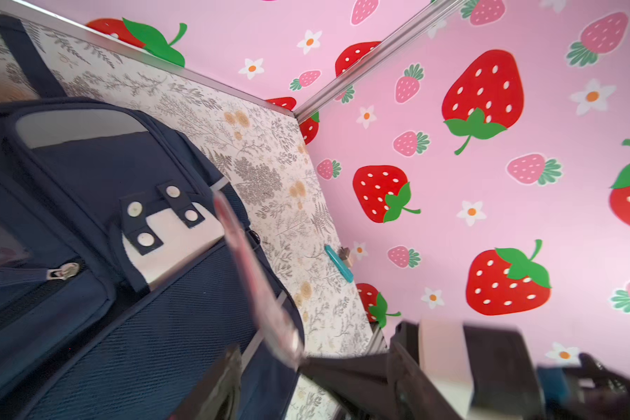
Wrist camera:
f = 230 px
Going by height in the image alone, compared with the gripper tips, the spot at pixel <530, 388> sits lower.
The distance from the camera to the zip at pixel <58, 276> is 18 cm.
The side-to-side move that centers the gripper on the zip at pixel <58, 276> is 20 cm left.
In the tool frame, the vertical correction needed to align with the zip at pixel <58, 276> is 3 cm down.
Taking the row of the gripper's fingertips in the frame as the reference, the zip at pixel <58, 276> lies above it.
